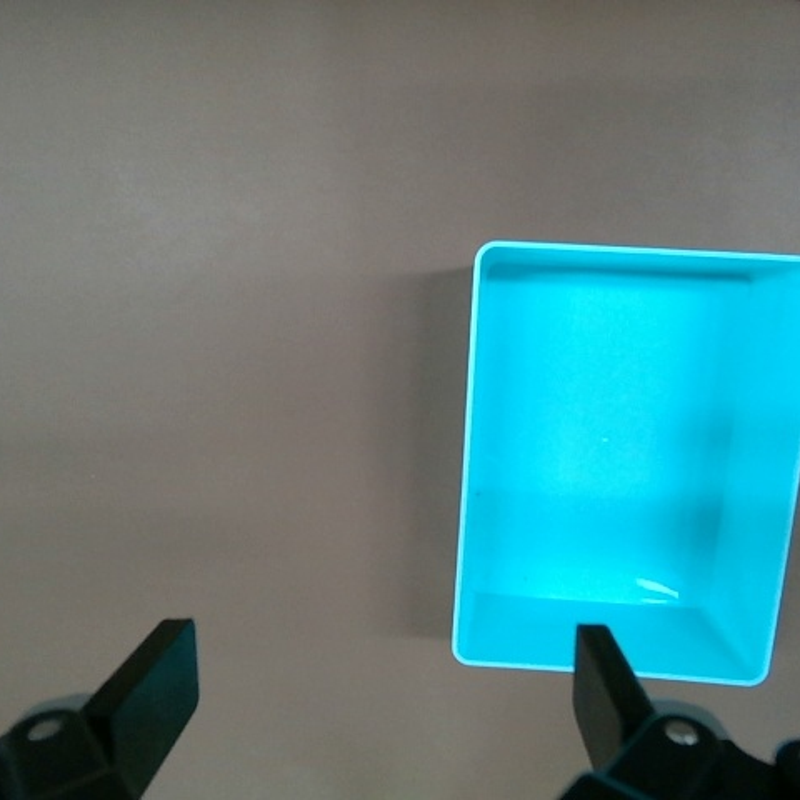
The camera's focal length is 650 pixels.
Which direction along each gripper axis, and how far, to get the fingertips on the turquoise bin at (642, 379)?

right by 0.190 m; up by 0.035 m; forward by 0.386 m

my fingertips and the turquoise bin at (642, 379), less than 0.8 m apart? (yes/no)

yes

